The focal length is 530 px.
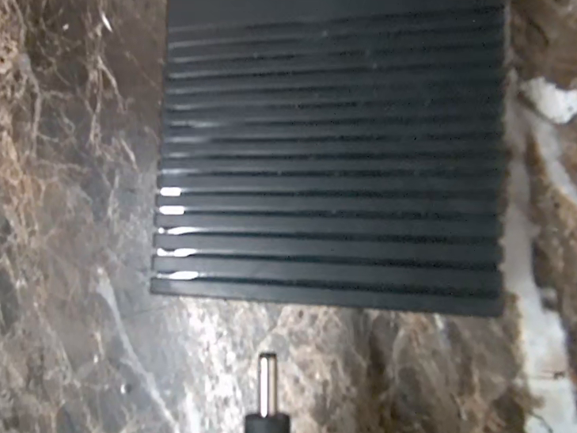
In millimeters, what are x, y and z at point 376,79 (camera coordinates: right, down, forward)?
(16, -24, 99)

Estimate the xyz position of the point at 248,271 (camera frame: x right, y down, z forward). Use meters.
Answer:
(-0.008, 0.010, 0.101)

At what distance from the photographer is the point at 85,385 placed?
0.137 metres

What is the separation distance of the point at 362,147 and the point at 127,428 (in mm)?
89

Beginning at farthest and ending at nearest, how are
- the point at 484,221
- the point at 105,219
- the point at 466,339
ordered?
the point at 105,219, the point at 466,339, the point at 484,221

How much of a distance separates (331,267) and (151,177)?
0.198ft

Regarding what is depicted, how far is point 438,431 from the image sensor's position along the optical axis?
0.116 metres

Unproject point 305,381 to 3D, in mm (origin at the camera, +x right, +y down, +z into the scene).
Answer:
(4, 36, 123)

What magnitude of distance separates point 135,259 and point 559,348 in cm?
9.9

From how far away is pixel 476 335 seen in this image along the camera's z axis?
0.380ft

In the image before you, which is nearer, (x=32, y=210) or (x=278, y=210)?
(x=278, y=210)

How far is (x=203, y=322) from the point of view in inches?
5.12

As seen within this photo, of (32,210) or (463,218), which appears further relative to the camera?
(32,210)

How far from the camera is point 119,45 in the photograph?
0.460 ft

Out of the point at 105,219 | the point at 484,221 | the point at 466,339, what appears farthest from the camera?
the point at 105,219

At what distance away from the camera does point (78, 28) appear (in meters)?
0.143

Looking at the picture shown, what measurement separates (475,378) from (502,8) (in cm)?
7.0

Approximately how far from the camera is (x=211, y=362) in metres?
0.129

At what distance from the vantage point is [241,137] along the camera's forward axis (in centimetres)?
10.4

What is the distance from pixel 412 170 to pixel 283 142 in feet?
0.080

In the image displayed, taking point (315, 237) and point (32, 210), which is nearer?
point (315, 237)

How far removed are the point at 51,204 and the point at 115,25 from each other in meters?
0.048

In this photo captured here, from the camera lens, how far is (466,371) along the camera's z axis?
0.116 meters
